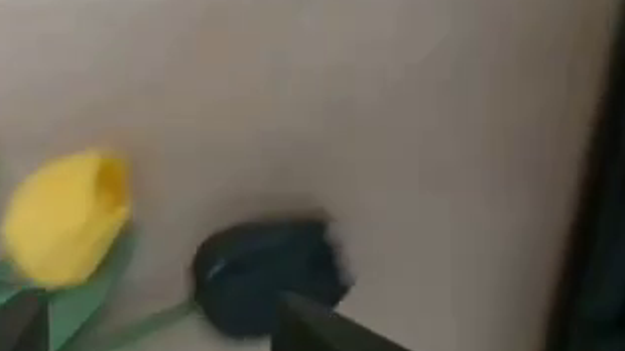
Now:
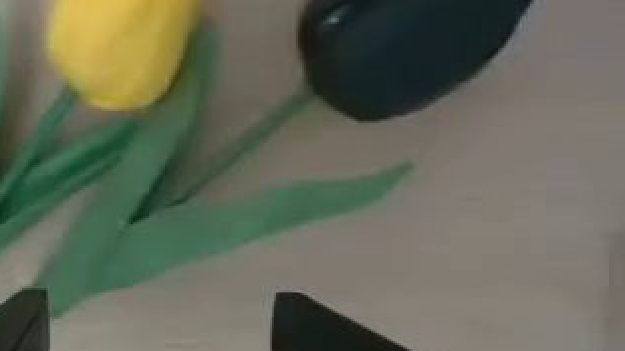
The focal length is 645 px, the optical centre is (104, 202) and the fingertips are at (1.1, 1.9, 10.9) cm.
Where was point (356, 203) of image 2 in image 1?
out of view
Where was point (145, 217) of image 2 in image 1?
out of view
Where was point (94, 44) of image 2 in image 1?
[40, 247]
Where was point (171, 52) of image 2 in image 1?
[95, 261]
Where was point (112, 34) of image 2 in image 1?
[52, 243]
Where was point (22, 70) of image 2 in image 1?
out of view
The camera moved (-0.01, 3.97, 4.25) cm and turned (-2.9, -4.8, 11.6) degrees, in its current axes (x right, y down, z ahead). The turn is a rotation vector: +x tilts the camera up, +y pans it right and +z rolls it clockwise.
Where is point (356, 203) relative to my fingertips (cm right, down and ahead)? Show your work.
Match in image 1: out of view, so can't triangulate
Depth: about 17.1 cm
Right of the camera = (x - centre x) * depth / focal length = (356 - 104) * 17.1 / 645 = 6.7 cm
Down from the camera = (y - centre y) * depth / focal length = (203 - 202) * 17.1 / 645 = 0.0 cm
From the fingertips = (right, down, depth) - fingertips = (6.7, 0.0, 17.1) - (1.1, 1.9, 10.9) = (5.6, -1.9, 6.2) cm
Between the fingers? no
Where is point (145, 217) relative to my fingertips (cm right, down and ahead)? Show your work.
Match in image 1: out of view, so can't triangulate
Depth: about 17.9 cm
Right of the camera = (x - centre x) * depth / focal length = (145 - 104) * 17.9 / 645 = 1.1 cm
Down from the camera = (y - centre y) * depth / focal length = (217 - 202) * 17.9 / 645 = 0.4 cm
From the fingertips = (right, down, depth) - fingertips = (1.1, 0.4, 17.9) - (1.1, 1.9, 10.9) = (0.0, -1.5, 7.0) cm
Between the fingers? no
